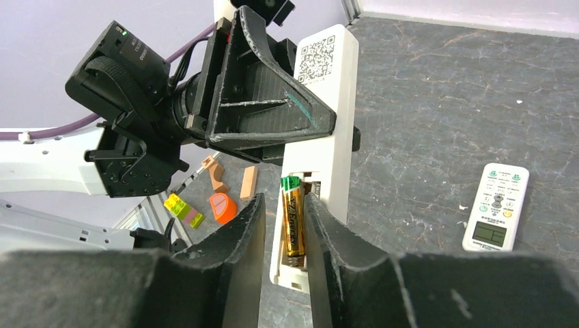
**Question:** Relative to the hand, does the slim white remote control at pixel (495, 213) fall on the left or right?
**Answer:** right

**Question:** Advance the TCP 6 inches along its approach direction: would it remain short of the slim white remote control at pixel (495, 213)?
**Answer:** no

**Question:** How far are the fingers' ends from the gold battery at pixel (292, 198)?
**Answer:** roughly 9 millimetres

